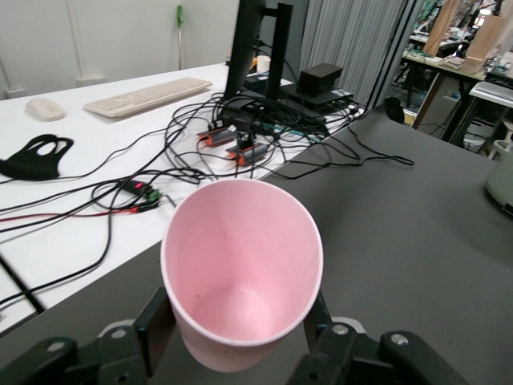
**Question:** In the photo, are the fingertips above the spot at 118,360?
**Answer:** Yes.

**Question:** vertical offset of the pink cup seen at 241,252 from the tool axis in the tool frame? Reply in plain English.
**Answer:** In the gripper frame, the vertical correction needed to align with the pink cup seen at 241,252 is 0.029 m up.

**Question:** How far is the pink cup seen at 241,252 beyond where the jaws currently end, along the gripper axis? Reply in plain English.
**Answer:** Depth-wise, along the approach, the pink cup seen at 241,252 lies in front of the fingers by 0.016 m.

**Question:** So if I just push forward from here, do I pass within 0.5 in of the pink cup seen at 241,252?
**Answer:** no

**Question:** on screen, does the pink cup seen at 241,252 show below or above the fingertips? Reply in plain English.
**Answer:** In the picture, the pink cup seen at 241,252 is above the fingertips.

